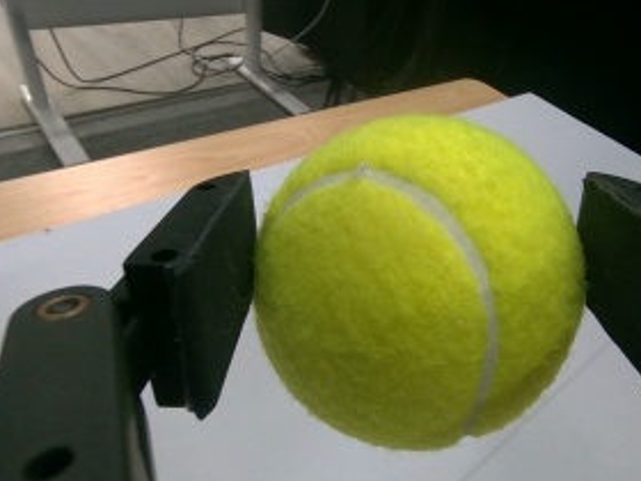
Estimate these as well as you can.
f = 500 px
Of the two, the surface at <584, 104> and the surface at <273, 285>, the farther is the surface at <584, 104>.
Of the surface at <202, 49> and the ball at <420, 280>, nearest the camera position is the ball at <420, 280>.
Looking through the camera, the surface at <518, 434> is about 28 centimetres away.
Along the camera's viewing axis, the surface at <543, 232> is 9 centimetres out.
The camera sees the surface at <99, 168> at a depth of 47 centimetres.
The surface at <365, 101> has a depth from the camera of 63 centimetres.
